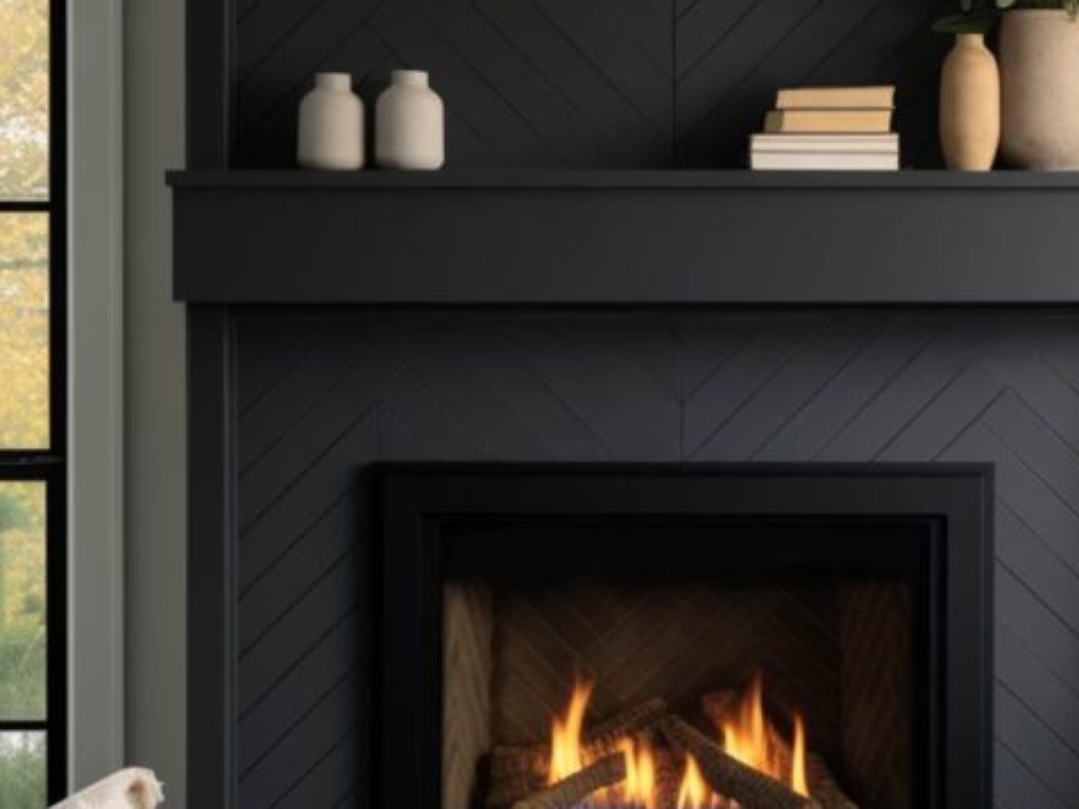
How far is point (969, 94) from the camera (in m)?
3.686
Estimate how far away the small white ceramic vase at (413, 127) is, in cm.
368.4
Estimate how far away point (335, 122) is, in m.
3.680
